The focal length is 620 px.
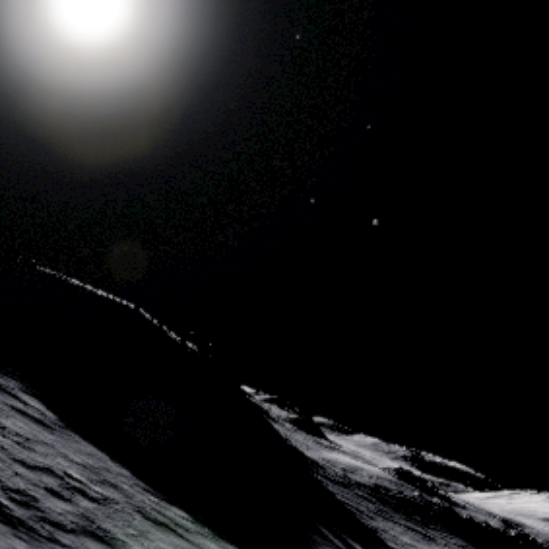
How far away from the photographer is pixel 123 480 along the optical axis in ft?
41.2

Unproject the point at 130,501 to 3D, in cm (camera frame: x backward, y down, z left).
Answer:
(-1145, 447, 283)

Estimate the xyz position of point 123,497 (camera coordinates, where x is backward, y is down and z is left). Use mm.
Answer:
(-11393, 4383, 2972)

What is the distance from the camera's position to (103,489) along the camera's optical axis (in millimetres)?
11147

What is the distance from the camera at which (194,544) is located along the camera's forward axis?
1120 centimetres

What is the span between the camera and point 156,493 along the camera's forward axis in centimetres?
1305

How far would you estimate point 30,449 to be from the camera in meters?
10.8

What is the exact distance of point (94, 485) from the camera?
11.0 m

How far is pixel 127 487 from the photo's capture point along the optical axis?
12.2m

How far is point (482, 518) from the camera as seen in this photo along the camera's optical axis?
170ft

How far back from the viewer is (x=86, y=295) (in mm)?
33741
